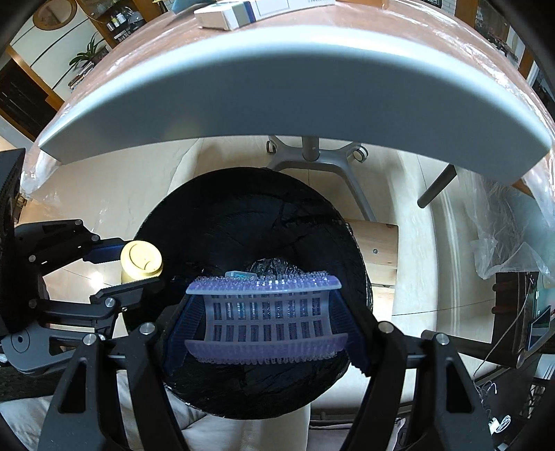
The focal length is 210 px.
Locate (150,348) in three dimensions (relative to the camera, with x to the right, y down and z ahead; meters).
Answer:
(-0.044, 0.043, 0.063)

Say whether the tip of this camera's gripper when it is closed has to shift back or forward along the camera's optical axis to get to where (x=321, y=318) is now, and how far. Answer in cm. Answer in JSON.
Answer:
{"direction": "back", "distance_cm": 2.9}

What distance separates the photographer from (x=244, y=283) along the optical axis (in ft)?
0.316

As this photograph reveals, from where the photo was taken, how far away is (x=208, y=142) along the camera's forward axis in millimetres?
1129

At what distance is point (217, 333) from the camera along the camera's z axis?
0.304 feet

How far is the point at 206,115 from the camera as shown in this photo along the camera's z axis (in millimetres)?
65

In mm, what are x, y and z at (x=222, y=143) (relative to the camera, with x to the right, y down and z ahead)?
(-252, -506, 1103)

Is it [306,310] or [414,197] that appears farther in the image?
[414,197]

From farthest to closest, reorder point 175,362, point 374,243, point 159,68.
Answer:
point 374,243 → point 175,362 → point 159,68

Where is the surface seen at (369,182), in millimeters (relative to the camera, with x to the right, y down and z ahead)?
(464, -235, 871)

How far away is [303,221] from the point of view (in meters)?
0.180

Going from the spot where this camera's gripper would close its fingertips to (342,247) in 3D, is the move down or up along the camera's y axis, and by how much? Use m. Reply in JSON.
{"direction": "up", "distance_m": 0.026}

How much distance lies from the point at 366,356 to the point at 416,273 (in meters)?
0.894

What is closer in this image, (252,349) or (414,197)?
(252,349)

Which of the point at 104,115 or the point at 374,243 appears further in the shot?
the point at 374,243

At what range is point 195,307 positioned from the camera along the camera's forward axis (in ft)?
0.312

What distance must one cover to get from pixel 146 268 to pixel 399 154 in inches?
45.44

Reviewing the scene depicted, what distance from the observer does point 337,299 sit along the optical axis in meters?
0.093

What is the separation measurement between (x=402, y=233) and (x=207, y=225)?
2.819ft

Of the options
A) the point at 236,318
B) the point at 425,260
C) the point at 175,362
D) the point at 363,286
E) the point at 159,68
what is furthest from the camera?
the point at 425,260

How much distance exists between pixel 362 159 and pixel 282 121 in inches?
39.42

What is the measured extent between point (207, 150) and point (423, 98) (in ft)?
3.998

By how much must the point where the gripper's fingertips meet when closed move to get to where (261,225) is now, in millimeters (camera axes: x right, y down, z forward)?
(-6, -44, 65)

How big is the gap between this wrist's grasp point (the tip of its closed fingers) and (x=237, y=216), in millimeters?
92

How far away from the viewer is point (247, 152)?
41.16 inches

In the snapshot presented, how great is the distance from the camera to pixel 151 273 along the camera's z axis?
14.2 centimetres

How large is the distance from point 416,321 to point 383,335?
89.8 centimetres
